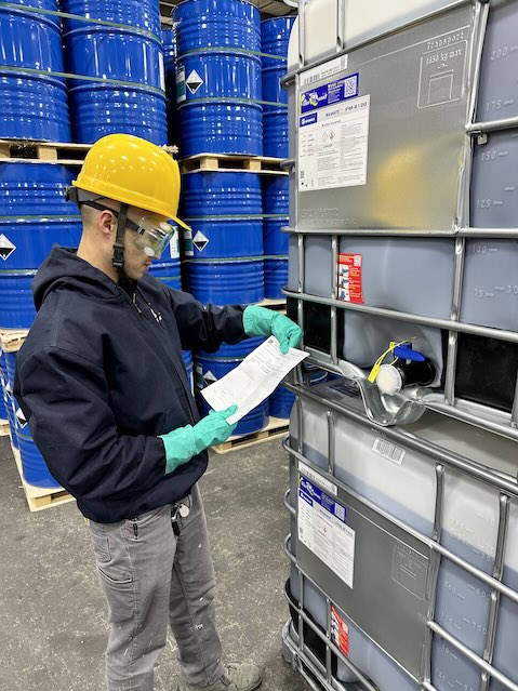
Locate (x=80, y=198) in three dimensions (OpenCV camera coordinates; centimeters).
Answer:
(-52, -43, 141)

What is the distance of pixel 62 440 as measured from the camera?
126cm

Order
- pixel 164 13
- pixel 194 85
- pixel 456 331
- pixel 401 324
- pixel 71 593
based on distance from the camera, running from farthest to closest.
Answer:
pixel 164 13
pixel 194 85
pixel 71 593
pixel 401 324
pixel 456 331

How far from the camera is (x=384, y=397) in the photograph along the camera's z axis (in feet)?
4.22

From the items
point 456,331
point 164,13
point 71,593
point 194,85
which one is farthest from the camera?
point 164,13

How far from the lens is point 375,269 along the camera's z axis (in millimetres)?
1227

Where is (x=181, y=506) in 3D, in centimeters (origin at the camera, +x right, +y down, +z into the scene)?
(-27, 56, 166)

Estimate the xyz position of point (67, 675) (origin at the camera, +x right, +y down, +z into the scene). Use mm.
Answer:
(-836, 1440, 2093)

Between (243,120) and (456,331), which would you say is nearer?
(456,331)

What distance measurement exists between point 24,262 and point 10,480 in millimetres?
1780

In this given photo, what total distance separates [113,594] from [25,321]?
2219mm

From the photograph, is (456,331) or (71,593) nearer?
(456,331)

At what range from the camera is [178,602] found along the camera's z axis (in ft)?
5.99

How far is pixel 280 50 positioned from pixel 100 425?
3.74 meters

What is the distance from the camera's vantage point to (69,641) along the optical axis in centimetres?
227

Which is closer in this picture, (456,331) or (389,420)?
(456,331)

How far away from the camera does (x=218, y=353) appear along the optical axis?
402 cm

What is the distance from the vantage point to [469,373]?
1.05 metres

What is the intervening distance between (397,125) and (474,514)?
90 cm

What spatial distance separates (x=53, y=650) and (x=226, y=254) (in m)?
2.75

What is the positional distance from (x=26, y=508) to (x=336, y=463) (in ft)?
9.03

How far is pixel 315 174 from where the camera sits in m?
1.35

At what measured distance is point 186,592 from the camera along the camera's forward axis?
5.93ft
